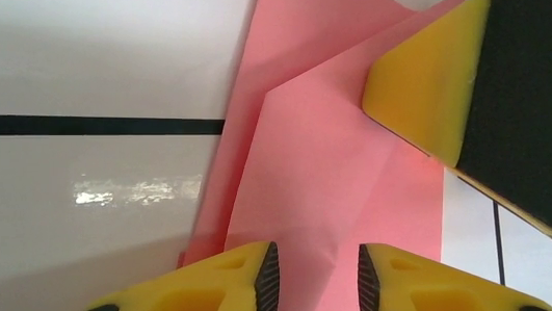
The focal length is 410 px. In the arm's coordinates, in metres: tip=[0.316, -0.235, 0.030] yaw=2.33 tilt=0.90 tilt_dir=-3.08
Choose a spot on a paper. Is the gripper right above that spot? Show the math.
Paper: pixel (332, 182)
Where the gripper would land: (269, 250)
Error right in the image ~ 0.020 m
Error up in the image ~ 0.018 m
Image right, in the arm's axes = (cos(yaw), sin(yaw)) = (cos(2.33), sin(2.33)) = (-0.688, 0.725)
Image up, in the arm's axes = (-sin(yaw), cos(yaw)) = (-0.725, -0.688)
Move = error right * image right + error up * image up = 0.020 * (-0.688, 0.725) + 0.018 * (-0.725, -0.688) = (-0.027, 0.002) m
New position = tip + move = (0.316, -0.235) + (-0.027, 0.002) = (0.289, -0.233) m
Length of the move = sqrt((-0.027)**2 + 0.002**2) = 0.027 m
Lined up (within 0.02 m)? 0.027 >= 0.02, so no
